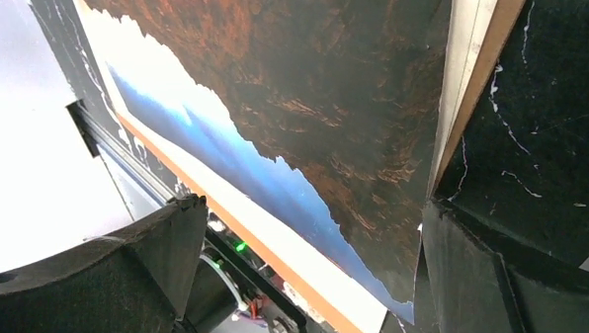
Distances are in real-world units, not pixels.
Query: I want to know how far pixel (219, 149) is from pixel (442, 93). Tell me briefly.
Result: Approximately 0.179 m.
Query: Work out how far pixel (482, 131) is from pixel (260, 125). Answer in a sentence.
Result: It's about 0.121 m.
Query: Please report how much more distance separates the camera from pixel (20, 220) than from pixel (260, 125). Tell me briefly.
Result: Something like 0.374 m.
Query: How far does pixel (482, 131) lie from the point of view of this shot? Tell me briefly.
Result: 0.124 m.
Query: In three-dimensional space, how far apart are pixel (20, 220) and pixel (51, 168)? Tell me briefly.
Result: ~0.081 m
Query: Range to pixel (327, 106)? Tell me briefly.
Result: 0.169 m.
